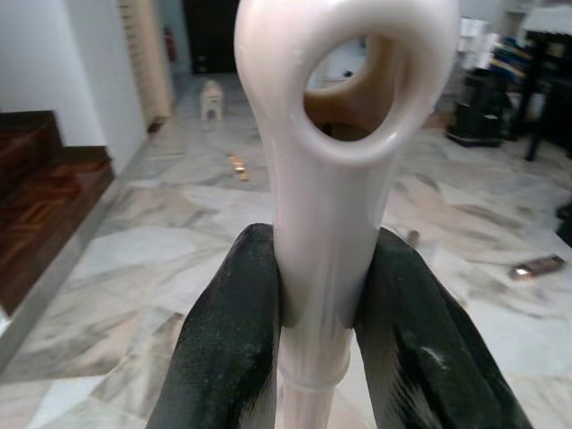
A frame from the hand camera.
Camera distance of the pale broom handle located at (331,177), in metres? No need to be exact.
0.06m.
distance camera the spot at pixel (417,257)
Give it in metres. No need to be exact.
0.08m.
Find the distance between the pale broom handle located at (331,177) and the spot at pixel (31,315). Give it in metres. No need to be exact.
1.32m.
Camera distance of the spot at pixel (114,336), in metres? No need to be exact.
1.06m.
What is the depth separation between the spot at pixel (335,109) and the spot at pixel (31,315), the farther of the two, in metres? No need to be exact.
1.02m.
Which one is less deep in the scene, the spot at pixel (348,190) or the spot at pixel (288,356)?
The spot at pixel (348,190).
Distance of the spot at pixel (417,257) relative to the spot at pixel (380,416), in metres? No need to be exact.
0.03m.
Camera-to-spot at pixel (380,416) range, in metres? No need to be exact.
0.07m.
